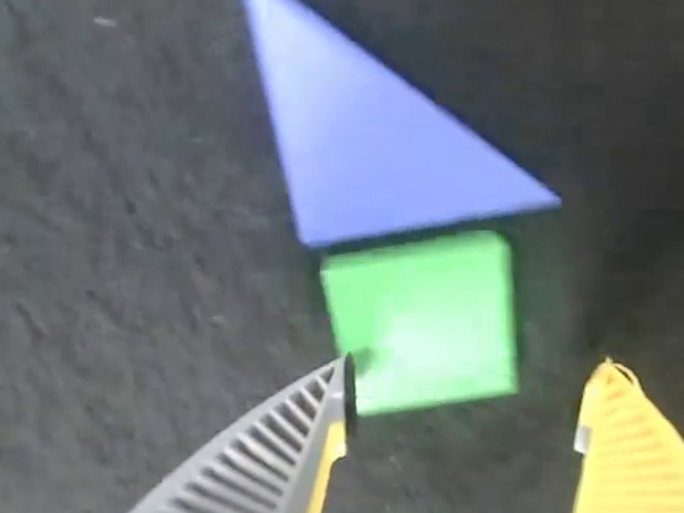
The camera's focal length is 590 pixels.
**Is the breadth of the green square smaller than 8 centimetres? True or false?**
True.

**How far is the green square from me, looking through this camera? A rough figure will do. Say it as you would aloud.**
Twelve centimetres.

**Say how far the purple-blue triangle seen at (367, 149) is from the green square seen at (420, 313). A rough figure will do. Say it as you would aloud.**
Four centimetres.

